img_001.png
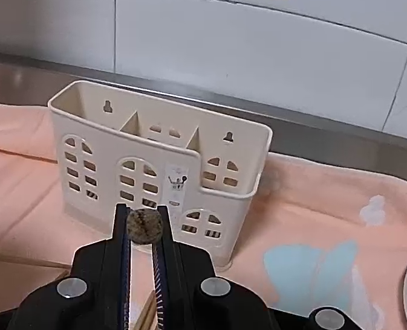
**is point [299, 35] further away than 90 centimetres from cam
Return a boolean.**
False

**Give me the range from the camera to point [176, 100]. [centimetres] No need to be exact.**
About 40 centimetres.

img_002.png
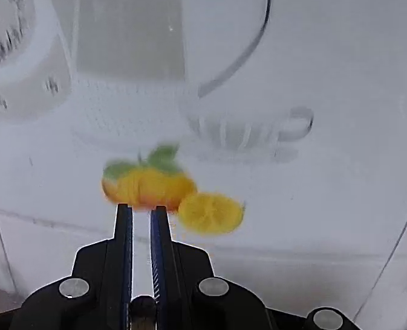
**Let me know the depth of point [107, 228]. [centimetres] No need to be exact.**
About 27 centimetres.

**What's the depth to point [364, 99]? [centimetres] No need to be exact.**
About 21 centimetres.

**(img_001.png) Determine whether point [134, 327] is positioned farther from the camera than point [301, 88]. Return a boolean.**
False

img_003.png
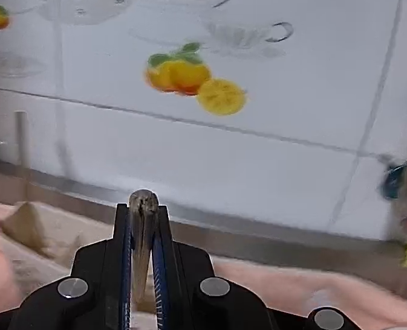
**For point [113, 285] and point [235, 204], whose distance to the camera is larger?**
Point [235, 204].

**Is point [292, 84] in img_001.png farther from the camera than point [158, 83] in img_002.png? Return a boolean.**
True

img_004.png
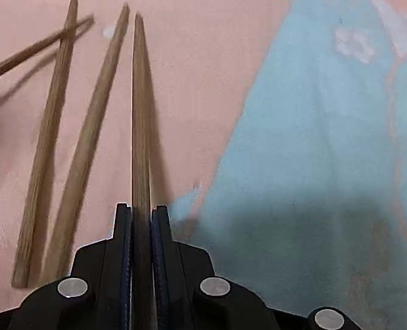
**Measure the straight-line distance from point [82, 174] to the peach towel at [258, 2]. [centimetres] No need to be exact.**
About 20 centimetres.

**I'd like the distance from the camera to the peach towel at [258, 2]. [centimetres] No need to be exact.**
About 27 centimetres.

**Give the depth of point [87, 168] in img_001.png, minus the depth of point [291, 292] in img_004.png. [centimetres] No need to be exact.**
20 centimetres.

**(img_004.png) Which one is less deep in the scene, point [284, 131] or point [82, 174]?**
Point [82, 174].

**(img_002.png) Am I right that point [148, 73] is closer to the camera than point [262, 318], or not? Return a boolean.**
False

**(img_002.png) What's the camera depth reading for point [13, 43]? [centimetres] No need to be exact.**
About 20 centimetres.

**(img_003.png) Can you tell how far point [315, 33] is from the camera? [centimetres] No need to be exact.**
About 31 centimetres.

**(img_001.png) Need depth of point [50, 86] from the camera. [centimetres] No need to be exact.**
About 43 centimetres.

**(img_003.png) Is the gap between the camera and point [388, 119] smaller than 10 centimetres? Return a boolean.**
False

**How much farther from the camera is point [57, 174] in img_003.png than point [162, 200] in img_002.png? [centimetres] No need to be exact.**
19 centimetres.

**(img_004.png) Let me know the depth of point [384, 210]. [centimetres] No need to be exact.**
About 16 centimetres.

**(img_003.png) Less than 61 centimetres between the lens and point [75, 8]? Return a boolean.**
True

